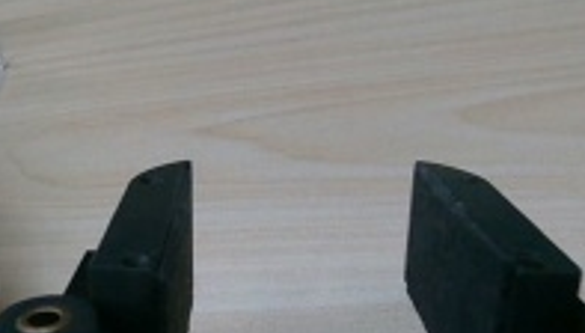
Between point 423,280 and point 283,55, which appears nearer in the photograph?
point 423,280

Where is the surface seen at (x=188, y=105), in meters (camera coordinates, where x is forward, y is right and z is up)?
(0.231, -0.038, 0.022)

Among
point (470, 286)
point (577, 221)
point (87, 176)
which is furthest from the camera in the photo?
point (87, 176)

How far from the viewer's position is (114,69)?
25.0 cm

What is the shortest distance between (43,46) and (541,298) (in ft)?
0.797

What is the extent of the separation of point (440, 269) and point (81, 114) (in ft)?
0.587

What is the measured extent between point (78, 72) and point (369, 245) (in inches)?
5.45

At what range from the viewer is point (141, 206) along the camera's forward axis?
0.086 metres

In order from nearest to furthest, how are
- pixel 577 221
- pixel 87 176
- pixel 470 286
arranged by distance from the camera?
1. pixel 470 286
2. pixel 577 221
3. pixel 87 176

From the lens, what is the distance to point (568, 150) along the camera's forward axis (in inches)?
7.81

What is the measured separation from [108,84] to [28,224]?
0.215ft

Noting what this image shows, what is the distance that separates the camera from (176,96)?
0.235m

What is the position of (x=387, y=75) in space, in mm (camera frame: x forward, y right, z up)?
(228, 32, 31)

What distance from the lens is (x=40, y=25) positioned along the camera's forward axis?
0.275m

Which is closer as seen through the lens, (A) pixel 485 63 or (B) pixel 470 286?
(B) pixel 470 286

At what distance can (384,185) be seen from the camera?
0.198 meters

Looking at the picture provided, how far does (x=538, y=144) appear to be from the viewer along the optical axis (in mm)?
201

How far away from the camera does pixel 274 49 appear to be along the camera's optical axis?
24.5 cm

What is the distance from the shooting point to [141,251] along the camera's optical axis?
74 mm

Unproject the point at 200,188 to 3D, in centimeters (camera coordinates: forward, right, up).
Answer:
(20.6, -3.0, -0.7)

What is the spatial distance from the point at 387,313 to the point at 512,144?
6.9 centimetres

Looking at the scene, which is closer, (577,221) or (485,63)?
(577,221)

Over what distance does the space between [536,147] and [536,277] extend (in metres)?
0.138
